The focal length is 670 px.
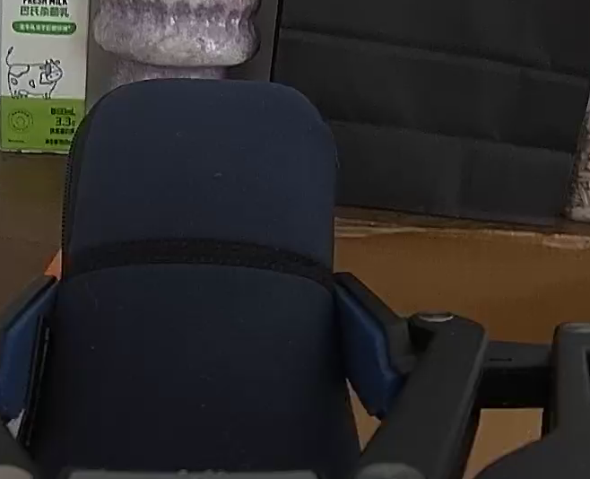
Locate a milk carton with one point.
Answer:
[45,15]

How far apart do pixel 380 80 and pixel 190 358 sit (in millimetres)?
406

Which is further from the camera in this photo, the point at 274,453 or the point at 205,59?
the point at 205,59

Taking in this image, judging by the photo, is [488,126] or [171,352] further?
[488,126]

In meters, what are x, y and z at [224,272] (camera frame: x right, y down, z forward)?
(-0.014, 0.007, 0.138)

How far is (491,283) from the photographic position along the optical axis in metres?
0.348

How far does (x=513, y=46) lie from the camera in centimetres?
48.6

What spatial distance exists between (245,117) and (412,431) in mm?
106

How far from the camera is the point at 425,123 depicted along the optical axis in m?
0.512

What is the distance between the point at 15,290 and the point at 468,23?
371 millimetres

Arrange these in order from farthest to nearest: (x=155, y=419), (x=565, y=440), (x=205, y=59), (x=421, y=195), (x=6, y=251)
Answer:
(x=421, y=195) > (x=205, y=59) > (x=6, y=251) > (x=155, y=419) > (x=565, y=440)

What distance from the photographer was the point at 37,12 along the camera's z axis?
481 millimetres

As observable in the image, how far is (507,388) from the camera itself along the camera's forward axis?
103 mm

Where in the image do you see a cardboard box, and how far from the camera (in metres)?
[489,266], 0.343 metres

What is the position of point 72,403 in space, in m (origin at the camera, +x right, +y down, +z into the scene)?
(-0.042, 0.033, 0.124)

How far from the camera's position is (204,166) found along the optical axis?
0.154m

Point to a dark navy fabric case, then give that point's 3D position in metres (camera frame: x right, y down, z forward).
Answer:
(197, 204), at (-0.021, -0.008, 0.147)

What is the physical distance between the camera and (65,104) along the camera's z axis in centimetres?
52.1

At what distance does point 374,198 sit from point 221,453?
42.7 centimetres

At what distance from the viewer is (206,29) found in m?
0.474
